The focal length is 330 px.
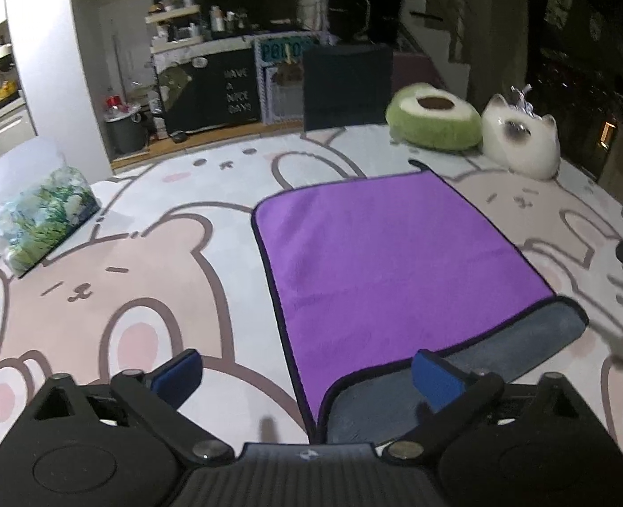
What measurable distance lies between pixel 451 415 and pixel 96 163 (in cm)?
227.2

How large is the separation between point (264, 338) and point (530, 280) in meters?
0.291

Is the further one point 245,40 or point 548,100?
point 548,100

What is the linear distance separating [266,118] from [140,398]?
84.35 inches

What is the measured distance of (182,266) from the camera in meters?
0.344

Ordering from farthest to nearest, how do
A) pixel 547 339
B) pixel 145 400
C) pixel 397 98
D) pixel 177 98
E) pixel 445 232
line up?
pixel 177 98, pixel 397 98, pixel 445 232, pixel 547 339, pixel 145 400

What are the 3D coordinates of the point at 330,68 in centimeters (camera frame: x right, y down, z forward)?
(7.0, -67.9, 108.3)

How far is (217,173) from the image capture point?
499 millimetres

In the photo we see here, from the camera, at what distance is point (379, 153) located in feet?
1.774

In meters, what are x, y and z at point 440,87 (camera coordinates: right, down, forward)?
(0.960, -1.256, 2.140)

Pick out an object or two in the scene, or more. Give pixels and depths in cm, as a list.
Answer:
- table [87, 320]: 28.8 cm

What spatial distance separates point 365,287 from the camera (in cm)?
31.0

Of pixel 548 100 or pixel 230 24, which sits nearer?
pixel 230 24

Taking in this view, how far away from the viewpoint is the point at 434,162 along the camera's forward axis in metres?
0.521

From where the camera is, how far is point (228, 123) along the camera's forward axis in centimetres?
199.4

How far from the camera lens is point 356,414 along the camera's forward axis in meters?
0.202

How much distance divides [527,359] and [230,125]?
2.121 metres

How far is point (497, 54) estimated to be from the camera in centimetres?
230.7
